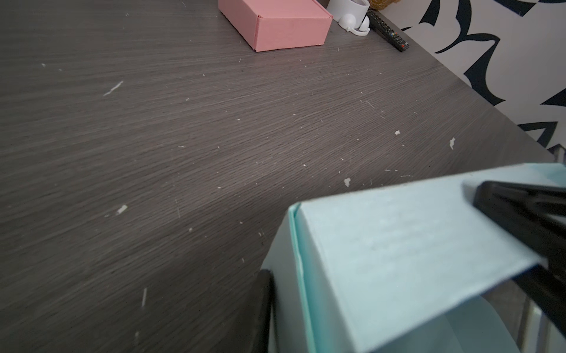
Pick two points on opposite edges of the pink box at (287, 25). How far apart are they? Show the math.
Real span: about 15.8 cm
Opposite edges: (233, 25), (329, 25)
Span in pixels = 329 - 233 = 96 px
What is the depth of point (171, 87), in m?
0.20
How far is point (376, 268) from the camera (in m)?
0.06
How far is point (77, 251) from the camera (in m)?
0.12
